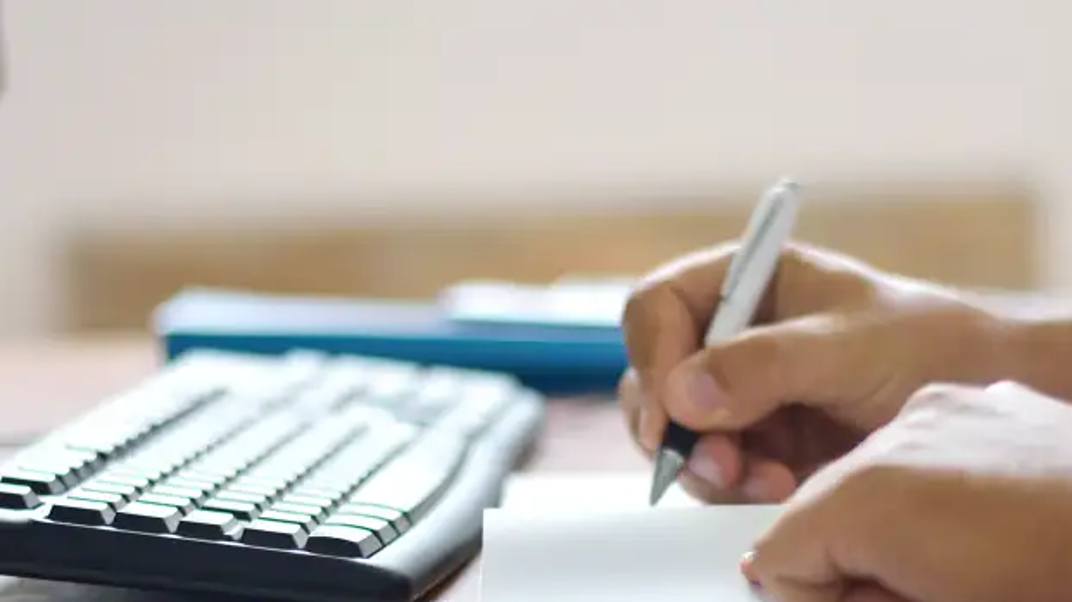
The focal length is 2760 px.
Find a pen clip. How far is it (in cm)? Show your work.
Pixel: (756, 233)
Opposite edges: (720, 299), (788, 180)
Span in the image = √((788 − 720)² + (299 − 180)²) = 137 px
Actual span ≈ 4.4 cm
Distance from the camera = focal length × actual span ÷ span in the image = 2760 × 4.4 ÷ 137 = 88.6 cm
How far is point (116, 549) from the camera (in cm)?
71.0
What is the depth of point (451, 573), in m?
0.75
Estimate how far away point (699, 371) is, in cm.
83.6
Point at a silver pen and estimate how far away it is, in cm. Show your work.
Pixel: (734, 307)
Opposite edges: (651, 504), (789, 180)
Span in the image = √((789 − 651)² + (504 − 180)²) = 352 px
Actual span ≈ 11.2 cm
Distance from the camera = focal length × actual span ÷ span in the image = 2760 × 11.2 ÷ 352 = 87.8 cm
